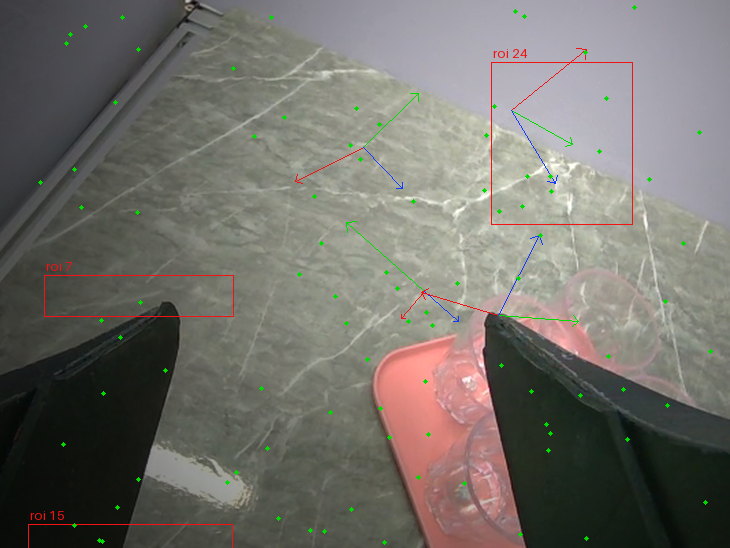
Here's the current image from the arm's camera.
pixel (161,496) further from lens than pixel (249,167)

Nope

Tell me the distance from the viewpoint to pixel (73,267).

16 inches

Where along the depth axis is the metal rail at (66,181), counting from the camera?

18 inches

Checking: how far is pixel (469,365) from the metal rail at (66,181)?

15 inches

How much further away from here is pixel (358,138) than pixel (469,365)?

5 inches

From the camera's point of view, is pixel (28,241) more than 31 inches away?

Nope

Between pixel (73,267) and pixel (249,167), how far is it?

7 inches

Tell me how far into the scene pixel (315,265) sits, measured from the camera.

19 inches

